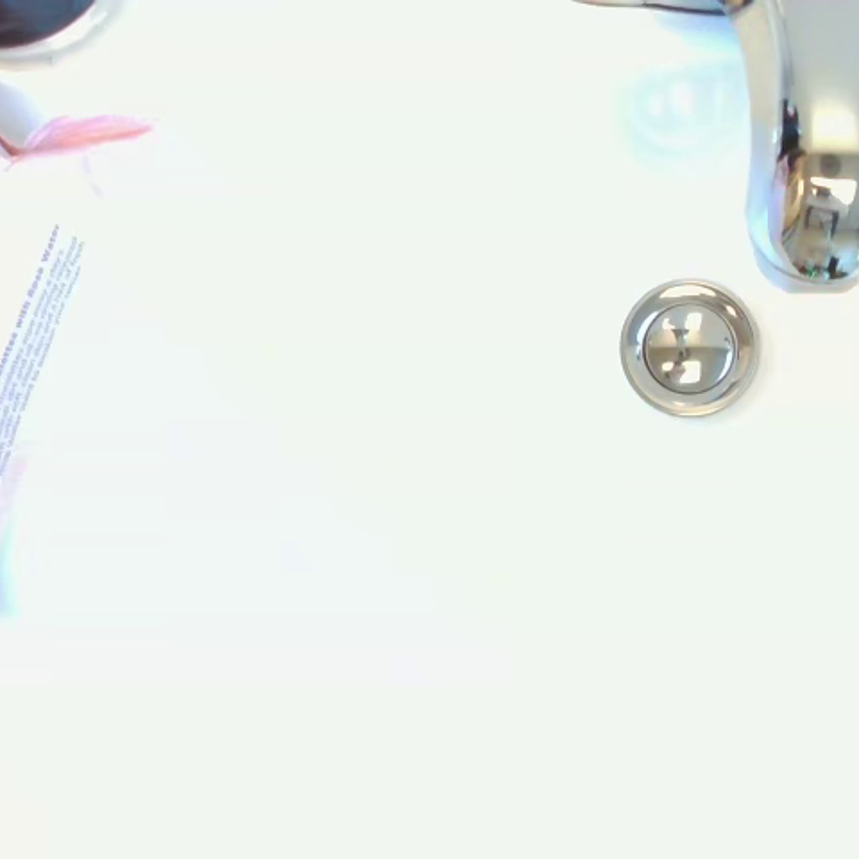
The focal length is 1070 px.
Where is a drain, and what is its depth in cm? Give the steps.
Pixel: (688, 348)
Endpoints: (620, 348), (756, 348)
Size in the image = 756 − 620 = 136 px
Actual size ≈ 5.8 cm
Distance from the camera = focal length × actual size / size in the image = 1070 × 5.8 / 136 = 45.6 cm
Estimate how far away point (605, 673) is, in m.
0.462
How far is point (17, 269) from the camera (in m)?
0.492
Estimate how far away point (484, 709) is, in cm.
46.6
